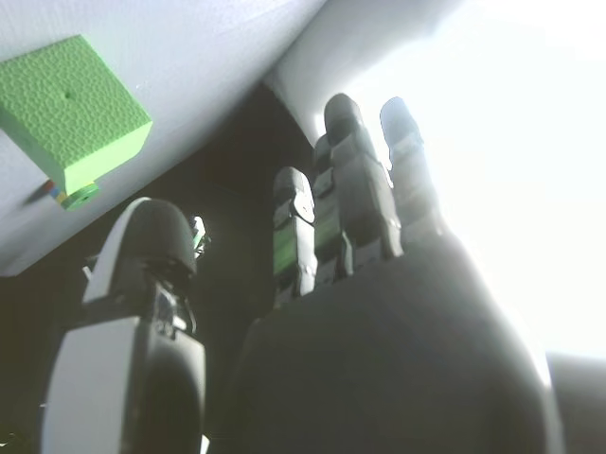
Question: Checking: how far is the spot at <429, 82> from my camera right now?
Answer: 478 millimeters.

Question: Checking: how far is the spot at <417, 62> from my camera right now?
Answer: 466 millimeters.

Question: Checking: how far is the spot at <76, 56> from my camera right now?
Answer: 179 millimeters.

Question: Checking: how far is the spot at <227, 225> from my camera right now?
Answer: 945 millimeters.

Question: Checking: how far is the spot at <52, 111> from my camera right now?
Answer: 166 millimeters.

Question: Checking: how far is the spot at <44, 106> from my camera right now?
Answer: 164 millimeters.

